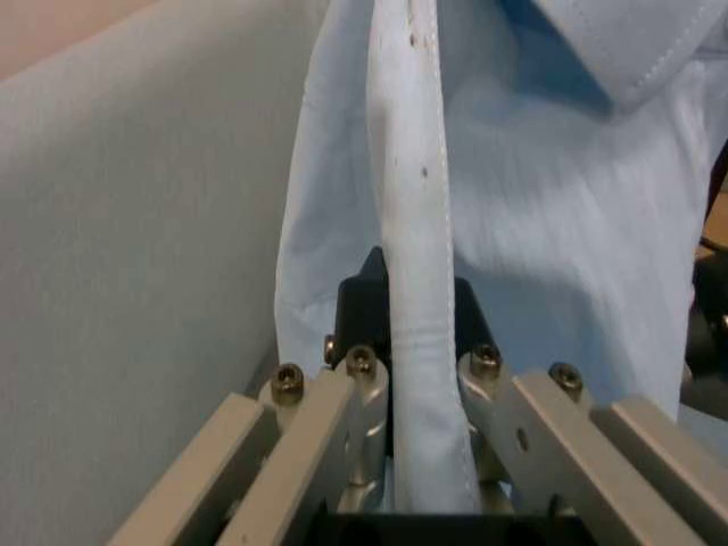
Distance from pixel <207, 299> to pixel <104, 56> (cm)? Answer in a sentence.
The direct distance between pixel <104, 56> and pixel <207, 299> works out to 23.1 cm.
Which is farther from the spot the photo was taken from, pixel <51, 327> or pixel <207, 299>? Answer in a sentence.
Of pixel <51, 327> and pixel <207, 299>, the camera is farther from pixel <207, 299>.
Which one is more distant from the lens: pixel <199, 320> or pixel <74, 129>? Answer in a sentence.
From the camera's viewpoint, the farther of pixel <199, 320> and pixel <74, 129> is pixel <199, 320>.
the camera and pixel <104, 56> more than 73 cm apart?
No.
